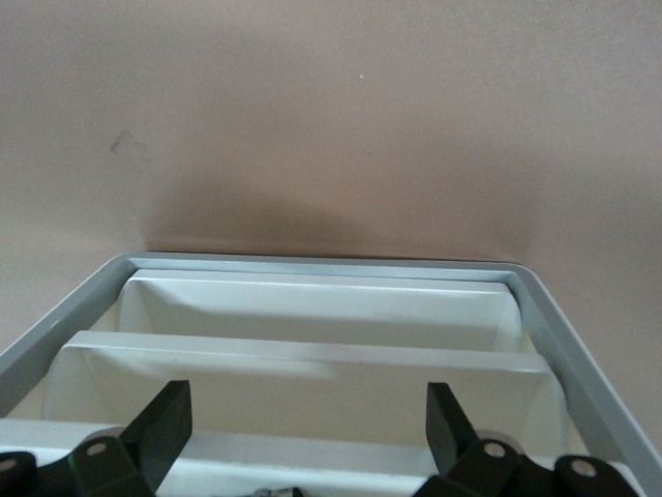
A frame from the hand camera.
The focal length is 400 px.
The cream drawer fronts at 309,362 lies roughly 36 millimetres from the fingertips.
